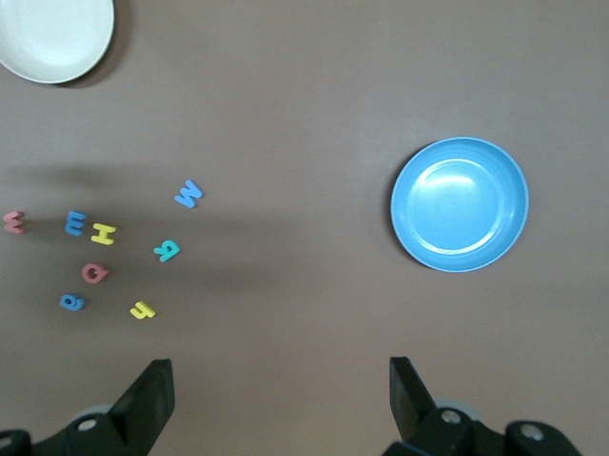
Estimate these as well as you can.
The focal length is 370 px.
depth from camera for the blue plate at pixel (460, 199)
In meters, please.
About 0.55 m

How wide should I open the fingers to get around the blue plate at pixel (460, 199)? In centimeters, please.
About 20 cm

